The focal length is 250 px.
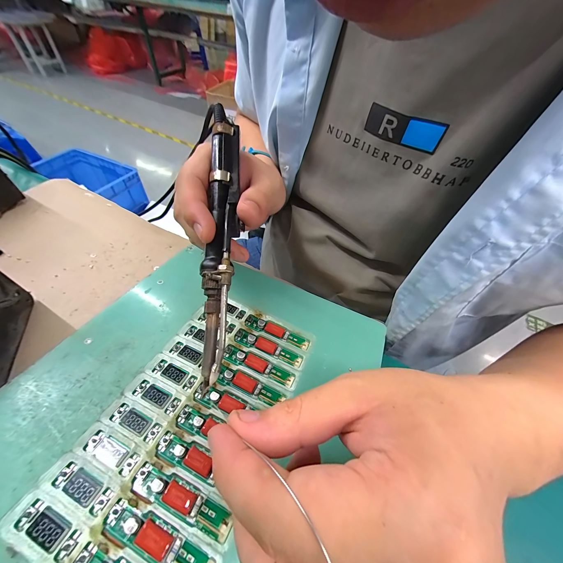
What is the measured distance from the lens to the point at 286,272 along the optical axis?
0.32 metres

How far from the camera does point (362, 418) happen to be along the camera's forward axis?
108mm

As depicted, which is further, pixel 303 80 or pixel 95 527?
pixel 303 80

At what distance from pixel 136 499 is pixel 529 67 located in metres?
0.29

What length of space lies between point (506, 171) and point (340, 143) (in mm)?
121

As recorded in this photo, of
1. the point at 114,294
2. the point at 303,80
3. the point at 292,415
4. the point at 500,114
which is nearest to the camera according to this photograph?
the point at 292,415

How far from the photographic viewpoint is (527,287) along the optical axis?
175mm

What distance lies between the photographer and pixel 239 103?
36.8 cm

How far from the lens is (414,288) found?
0.20 meters

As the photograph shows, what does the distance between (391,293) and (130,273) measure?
273 millimetres

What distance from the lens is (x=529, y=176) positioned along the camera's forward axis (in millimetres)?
129

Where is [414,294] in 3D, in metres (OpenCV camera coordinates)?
(0.111, 0.011, 0.205)

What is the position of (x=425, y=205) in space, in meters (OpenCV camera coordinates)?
(0.109, -0.057, 0.185)

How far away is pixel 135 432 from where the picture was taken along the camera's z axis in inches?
5.73

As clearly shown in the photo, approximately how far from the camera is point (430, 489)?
0.07 m

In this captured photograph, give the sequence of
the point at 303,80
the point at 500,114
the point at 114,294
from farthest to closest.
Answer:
the point at 114,294, the point at 303,80, the point at 500,114

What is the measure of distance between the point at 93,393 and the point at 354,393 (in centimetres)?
16.0

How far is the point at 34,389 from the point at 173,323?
87mm

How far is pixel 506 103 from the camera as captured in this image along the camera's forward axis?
134 mm

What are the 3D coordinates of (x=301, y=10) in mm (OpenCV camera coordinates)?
(15, -198, 179)

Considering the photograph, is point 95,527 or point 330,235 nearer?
point 95,527

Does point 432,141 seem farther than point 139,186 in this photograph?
No

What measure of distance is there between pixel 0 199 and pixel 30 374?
11.35 inches
